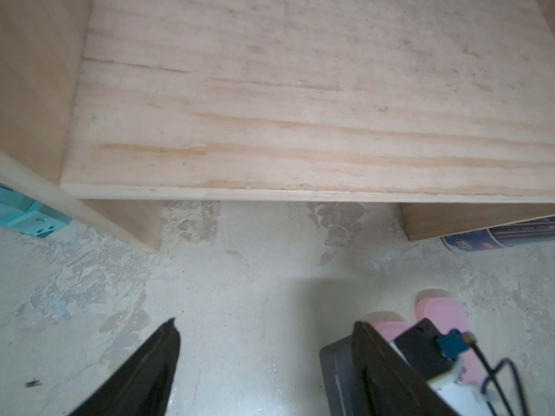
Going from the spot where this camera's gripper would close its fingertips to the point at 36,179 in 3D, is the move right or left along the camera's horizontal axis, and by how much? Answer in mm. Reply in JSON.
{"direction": "left", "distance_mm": 73}

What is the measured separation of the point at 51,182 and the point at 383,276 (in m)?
0.375

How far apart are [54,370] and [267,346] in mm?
212

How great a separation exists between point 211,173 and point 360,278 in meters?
0.305

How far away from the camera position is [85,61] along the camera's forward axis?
0.294 ft

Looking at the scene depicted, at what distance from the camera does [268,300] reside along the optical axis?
0.966 ft

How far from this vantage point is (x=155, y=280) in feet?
0.867

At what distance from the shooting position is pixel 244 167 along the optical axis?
100mm

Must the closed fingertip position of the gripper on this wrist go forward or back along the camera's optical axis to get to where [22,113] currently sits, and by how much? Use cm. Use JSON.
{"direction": "back", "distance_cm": 3.1}

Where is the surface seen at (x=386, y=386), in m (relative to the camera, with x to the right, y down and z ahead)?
(0.033, 0.051, 0.074)

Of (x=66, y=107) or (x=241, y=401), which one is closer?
(x=66, y=107)

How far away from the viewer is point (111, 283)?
0.824 feet

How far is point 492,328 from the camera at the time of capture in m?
0.386

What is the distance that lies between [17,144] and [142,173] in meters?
0.033

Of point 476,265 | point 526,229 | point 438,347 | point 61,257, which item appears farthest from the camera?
point 476,265

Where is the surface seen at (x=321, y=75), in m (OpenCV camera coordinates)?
(0.024, -0.068, 0.127)

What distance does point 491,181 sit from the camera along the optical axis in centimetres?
14.4

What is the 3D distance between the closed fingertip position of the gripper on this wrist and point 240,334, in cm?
20.4

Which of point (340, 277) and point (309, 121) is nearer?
point (309, 121)

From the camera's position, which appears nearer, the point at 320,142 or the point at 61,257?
the point at 320,142

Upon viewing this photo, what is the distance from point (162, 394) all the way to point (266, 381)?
22.8cm

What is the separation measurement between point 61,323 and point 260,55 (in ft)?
0.990

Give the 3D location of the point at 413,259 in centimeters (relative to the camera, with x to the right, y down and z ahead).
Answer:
(21.2, 7.6, 37.7)

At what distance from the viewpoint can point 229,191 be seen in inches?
3.80

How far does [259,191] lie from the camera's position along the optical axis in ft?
0.328

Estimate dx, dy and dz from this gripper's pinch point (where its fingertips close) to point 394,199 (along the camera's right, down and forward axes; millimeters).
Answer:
(67, -53, 33)

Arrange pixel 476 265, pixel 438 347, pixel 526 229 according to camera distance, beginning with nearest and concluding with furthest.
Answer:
pixel 438 347 → pixel 526 229 → pixel 476 265
